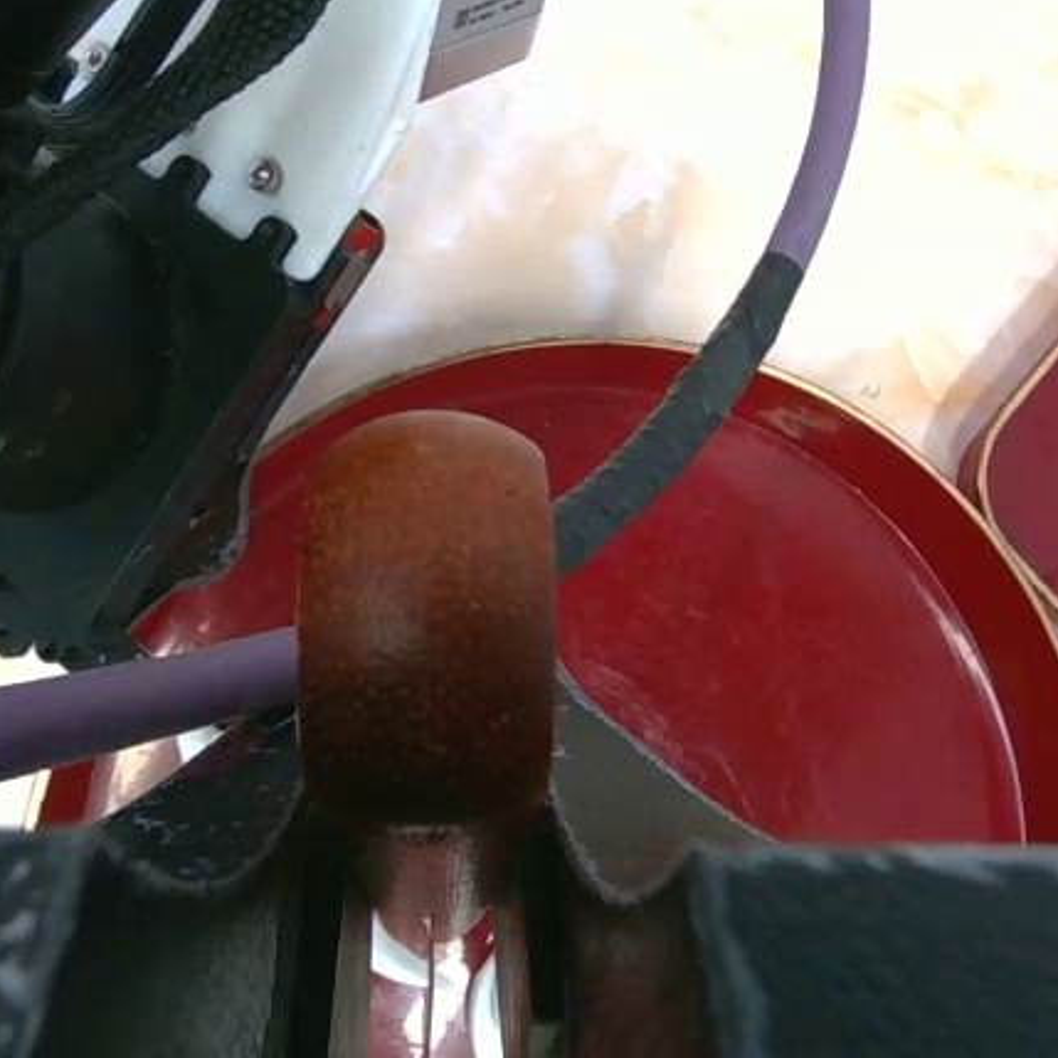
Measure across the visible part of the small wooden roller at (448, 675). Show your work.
Actual size ≈ 1.6 cm
Endpoints: (299, 675), (553, 675)
Size in pixels = 553 − 299 = 254 px
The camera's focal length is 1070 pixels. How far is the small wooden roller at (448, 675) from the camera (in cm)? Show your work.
Distance = focal length × actual size / size in pixels = 1070 × 1.6 / 254 = 6.7 cm
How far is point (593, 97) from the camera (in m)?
0.323
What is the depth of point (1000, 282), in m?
0.347
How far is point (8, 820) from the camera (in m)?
0.275
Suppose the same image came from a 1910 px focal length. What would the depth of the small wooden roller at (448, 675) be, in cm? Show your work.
Distance = focal length × actual size / size in pixels = 1910 × 1.6 / 254 = 12.0 cm
